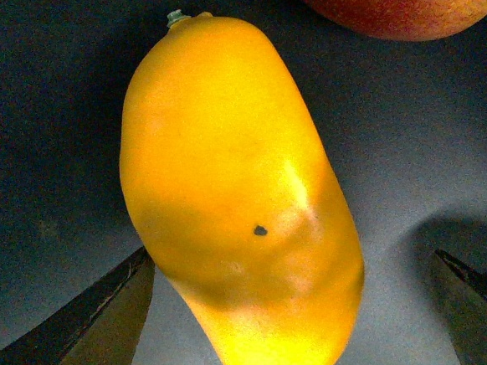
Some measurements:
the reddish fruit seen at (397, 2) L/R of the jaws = right
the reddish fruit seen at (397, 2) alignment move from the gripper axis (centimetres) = right 2.8; up 6.8
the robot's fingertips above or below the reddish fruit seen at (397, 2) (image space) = below
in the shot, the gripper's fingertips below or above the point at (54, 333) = above
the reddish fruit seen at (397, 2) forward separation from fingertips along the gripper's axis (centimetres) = 2.5
